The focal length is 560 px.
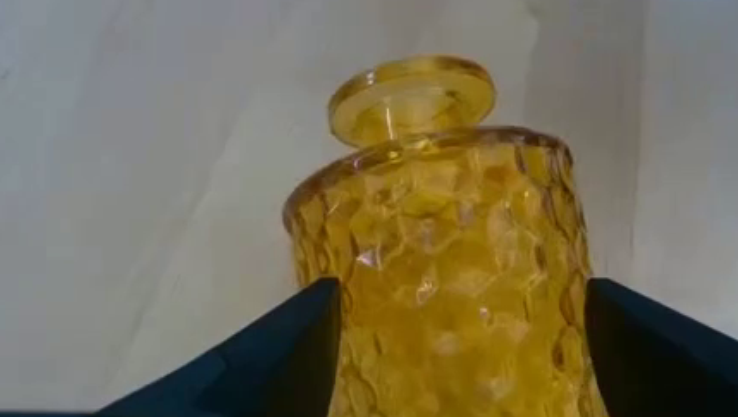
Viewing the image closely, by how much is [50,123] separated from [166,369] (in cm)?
8.4

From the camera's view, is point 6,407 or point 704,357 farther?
point 6,407

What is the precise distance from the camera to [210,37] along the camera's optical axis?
19.4 centimetres

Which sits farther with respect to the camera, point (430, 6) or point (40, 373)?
point (430, 6)

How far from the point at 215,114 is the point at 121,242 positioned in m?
0.049

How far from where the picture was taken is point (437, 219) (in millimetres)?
104

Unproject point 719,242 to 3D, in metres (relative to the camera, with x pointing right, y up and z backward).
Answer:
(0.125, -0.012, -0.189)

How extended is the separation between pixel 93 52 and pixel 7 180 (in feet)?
0.161

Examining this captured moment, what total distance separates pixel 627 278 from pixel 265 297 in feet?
0.381

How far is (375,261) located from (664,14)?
202 millimetres

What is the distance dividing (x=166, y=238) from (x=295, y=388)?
3.96 inches

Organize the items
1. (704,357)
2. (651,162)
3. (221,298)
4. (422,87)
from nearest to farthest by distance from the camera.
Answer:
1. (704,357)
2. (422,87)
3. (221,298)
4. (651,162)

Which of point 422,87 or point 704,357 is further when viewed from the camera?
point 422,87

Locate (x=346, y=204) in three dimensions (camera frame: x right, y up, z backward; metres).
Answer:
(-0.004, 0.001, -0.111)

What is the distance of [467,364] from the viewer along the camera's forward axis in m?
0.099

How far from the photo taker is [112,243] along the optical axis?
162 millimetres

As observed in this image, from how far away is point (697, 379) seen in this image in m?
0.068

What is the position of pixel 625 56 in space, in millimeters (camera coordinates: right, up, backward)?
(104, 62, -219)

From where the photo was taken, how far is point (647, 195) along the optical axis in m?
0.193

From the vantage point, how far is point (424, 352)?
0.101 metres

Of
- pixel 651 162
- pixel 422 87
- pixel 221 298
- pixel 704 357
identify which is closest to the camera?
pixel 704 357

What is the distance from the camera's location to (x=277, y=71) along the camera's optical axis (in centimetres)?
19.3

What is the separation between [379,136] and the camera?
131 millimetres
